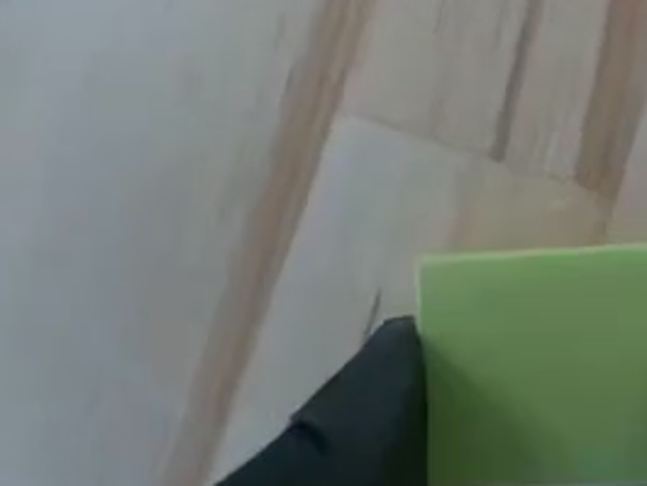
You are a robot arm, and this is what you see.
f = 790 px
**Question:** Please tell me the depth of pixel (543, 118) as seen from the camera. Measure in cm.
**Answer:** 10.8 cm

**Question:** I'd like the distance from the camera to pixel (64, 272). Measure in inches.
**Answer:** 4.9 in

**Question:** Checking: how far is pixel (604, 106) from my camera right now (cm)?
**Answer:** 10.6 cm

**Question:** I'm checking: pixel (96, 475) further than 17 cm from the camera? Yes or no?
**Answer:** No

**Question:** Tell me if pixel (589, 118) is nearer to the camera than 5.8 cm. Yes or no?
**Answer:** No

